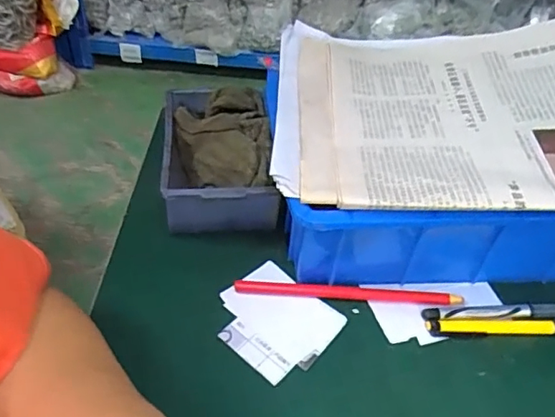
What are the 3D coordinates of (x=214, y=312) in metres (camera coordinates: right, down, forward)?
(-0.048, 0.077, 0.377)

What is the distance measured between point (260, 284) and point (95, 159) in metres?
1.575

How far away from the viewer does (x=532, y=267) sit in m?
0.406

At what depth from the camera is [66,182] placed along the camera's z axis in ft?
5.663

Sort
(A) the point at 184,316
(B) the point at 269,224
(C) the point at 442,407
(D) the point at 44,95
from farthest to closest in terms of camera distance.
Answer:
(D) the point at 44,95 → (B) the point at 269,224 → (A) the point at 184,316 → (C) the point at 442,407

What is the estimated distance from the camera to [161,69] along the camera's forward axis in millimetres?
2369

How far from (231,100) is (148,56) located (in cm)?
210.2

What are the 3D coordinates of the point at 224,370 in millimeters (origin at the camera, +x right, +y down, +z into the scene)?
(-37, 110, 345)

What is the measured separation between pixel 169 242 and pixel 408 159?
19.9cm

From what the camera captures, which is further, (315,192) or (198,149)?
(198,149)

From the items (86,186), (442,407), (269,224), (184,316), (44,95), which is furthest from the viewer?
(44,95)

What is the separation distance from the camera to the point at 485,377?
358 mm

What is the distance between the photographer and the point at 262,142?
16.83 inches

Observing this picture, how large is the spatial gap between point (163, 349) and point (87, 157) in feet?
5.283

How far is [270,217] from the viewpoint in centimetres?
42.1

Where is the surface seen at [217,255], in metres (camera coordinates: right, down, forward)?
(-0.050, 0.038, 0.419)

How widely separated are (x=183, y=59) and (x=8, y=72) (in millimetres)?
782

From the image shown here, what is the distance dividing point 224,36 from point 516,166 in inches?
77.35

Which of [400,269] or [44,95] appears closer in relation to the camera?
[400,269]

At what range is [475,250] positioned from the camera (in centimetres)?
38.1

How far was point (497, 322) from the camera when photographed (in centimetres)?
38.3

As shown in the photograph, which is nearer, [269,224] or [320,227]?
[320,227]

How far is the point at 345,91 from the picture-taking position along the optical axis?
416 mm
